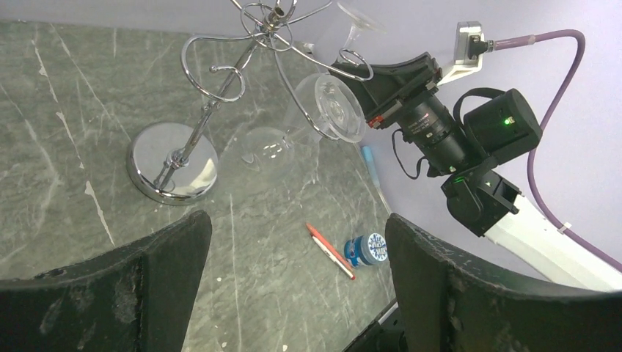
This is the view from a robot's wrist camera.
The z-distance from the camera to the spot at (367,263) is 65cm.
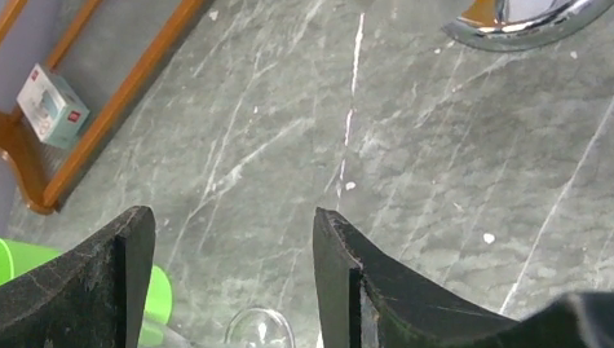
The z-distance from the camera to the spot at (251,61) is 54cm.
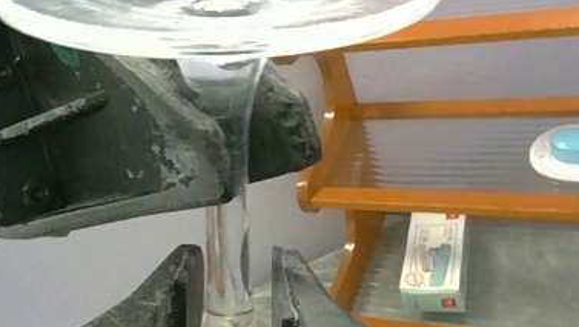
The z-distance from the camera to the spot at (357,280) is 69cm.
